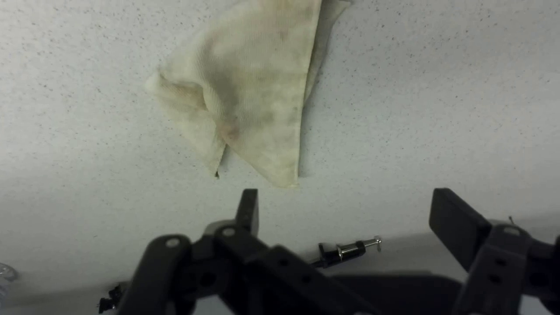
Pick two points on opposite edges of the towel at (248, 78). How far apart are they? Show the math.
Actual size ≈ 14.5 cm
Opposite edges: (169, 56), (308, 96)
Apparent size = √((308 − 169)² + (96 − 56)²) = 145 px
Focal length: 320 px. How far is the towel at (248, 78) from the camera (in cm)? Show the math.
Depth = focal length × actual size ÷ apparent size = 320 × 14.5 ÷ 145 = 32.0 cm
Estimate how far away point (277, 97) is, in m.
0.35
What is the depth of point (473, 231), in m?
0.12
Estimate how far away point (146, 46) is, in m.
0.30
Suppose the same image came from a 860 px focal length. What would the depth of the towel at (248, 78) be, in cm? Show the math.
Depth = focal length × actual size ÷ apparent size = 860 × 14.5 ÷ 145 = 86.0 cm
